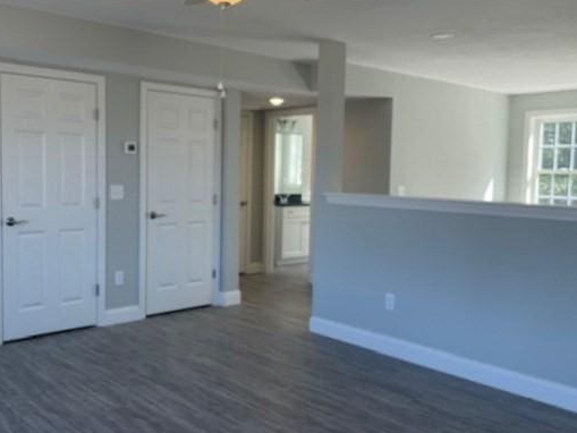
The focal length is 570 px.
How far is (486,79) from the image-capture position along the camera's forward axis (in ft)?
22.6

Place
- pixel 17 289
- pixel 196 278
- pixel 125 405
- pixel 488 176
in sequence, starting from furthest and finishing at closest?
pixel 488 176, pixel 196 278, pixel 17 289, pixel 125 405

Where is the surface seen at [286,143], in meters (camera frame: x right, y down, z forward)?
(-0.03, -1.01, 7.84)

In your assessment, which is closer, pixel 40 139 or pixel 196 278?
pixel 40 139

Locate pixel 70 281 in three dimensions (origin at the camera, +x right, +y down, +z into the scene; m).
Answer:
(-1.78, 0.53, 4.64)

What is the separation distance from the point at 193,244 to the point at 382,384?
2.42 meters

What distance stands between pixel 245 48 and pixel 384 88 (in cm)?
196

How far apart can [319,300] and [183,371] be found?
1.44 m

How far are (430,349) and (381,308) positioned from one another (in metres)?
0.49

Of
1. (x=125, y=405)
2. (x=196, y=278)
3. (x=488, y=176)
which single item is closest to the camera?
(x=125, y=405)

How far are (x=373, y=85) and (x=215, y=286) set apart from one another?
2.74 m

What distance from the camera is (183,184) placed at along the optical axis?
5.32 meters

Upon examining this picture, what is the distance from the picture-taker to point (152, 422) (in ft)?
10.2

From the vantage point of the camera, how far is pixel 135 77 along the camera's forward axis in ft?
15.9

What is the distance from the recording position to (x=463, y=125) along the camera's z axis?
7.46 meters

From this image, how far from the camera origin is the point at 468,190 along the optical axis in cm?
768

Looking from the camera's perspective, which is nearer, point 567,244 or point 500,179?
point 567,244

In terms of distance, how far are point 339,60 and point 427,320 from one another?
7.44 feet

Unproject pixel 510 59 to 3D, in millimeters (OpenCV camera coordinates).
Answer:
(2142, -1517, 5575)

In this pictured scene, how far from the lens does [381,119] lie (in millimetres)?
6646

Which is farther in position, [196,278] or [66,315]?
[196,278]

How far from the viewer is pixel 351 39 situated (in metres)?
4.77

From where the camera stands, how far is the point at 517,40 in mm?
4749
